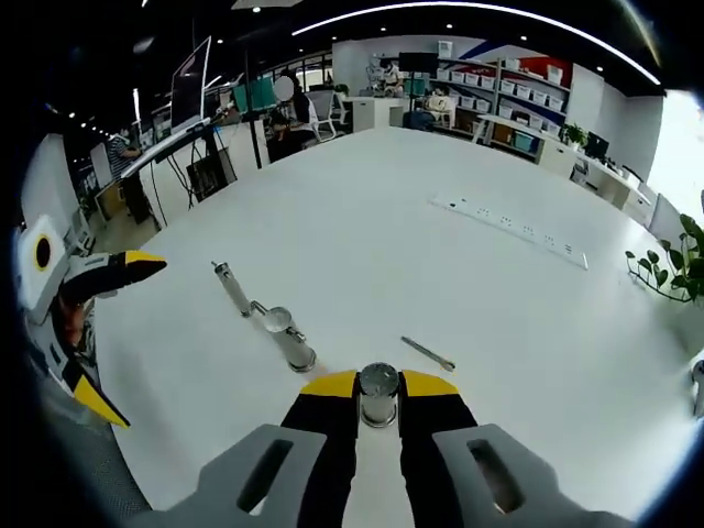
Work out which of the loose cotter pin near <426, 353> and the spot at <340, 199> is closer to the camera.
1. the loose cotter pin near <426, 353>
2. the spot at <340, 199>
1
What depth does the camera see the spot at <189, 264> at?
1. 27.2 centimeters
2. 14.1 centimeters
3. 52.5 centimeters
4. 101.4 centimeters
1
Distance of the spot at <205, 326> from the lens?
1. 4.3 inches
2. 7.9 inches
2
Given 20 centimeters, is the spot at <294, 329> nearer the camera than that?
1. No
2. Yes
2
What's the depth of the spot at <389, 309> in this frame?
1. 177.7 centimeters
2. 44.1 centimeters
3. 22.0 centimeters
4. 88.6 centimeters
3
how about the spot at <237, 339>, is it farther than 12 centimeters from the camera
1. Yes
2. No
1
